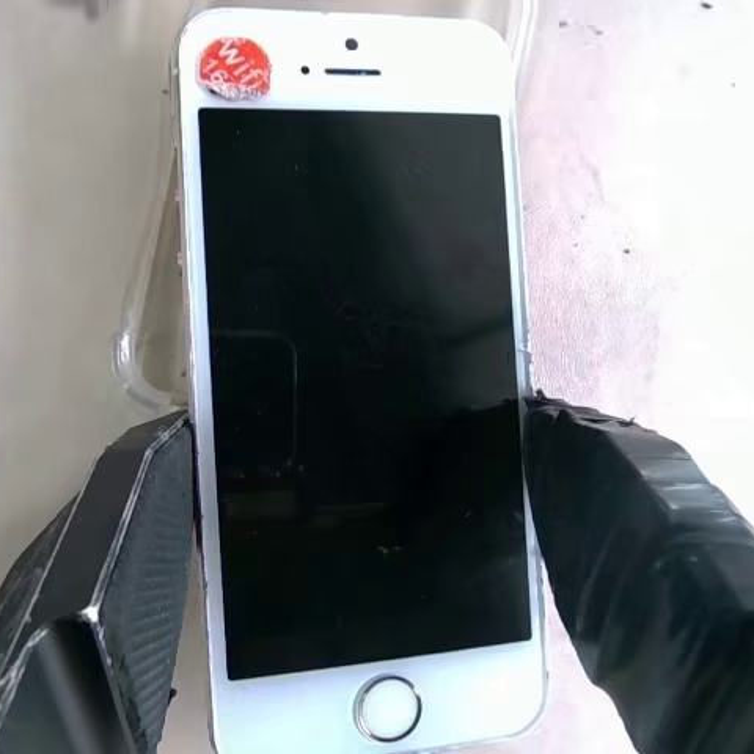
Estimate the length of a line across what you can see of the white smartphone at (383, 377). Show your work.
True span ≈ 5.3 cm
Opposite edges: (189, 388), (526, 369)
Apparent span = √((526 - 189)² + (388 - 369)²) = 338 px
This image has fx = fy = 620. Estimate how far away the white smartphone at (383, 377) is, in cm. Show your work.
Depth = focal length × true span / apparent span = 620 × 5.3 / 338 = 9.7 cm
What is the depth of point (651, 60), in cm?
12.5
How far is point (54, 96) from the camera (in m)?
0.10
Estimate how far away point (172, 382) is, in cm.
10.7
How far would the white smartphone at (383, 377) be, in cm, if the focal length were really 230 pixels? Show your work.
Depth = focal length × true span / apparent span = 230 × 5.3 / 338 = 3.6 cm
